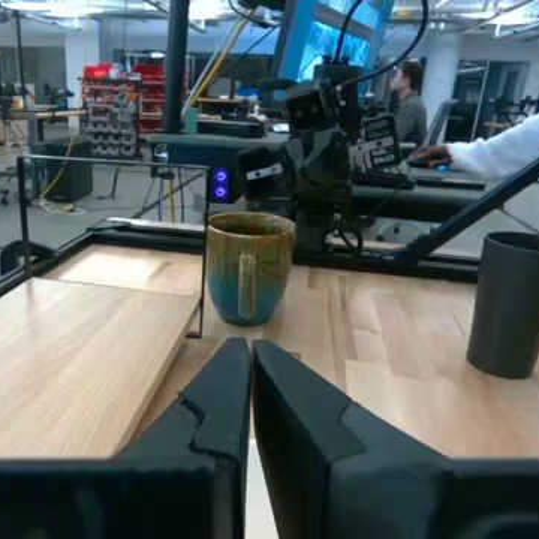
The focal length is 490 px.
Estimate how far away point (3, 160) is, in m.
4.333
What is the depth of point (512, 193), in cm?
66.6
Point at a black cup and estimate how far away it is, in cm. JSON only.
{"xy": [529, 261], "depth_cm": 42.8}
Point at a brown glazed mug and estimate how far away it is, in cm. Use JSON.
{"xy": [250, 238], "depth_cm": 48.6}
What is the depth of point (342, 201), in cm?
72.3
